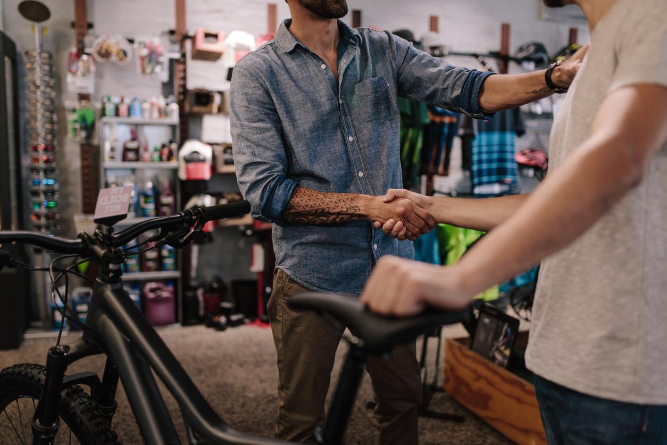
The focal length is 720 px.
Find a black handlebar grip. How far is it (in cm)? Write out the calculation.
Location: (227, 210)
Edge pixels: (206, 214), (249, 206)
Apparent size = √((249 − 206)² + (214 − 206)²) = 44 px
Physical size ≈ 9.7 cm
Distance from the camera = focal length × physical size ÷ apparent size = 720 × 9.7 ÷ 44 = 158.7 cm
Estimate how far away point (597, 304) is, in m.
1.190
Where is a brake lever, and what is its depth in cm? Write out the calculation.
Location: (182, 236)
Edge pixels: (155, 246), (202, 228)
Apparent size = √((202 − 155)² + (246 − 228)²) = 50 px
Physical size ≈ 11.0 cm
Distance from the camera = focal length × physical size ÷ apparent size = 720 × 11.0 ÷ 50 = 158.4 cm
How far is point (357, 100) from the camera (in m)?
1.801
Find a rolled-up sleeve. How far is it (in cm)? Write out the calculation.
Location: (259, 148)
Edge pixels: (243, 68), (275, 223)
Apparent size = √((275 − 243)² + (223 − 68)²) = 158 px
Physical size ≈ 37.9 cm
Distance from the camera = focal length × physical size ÷ apparent size = 720 × 37.9 ÷ 158 = 172.7 cm
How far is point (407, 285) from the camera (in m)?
1.099
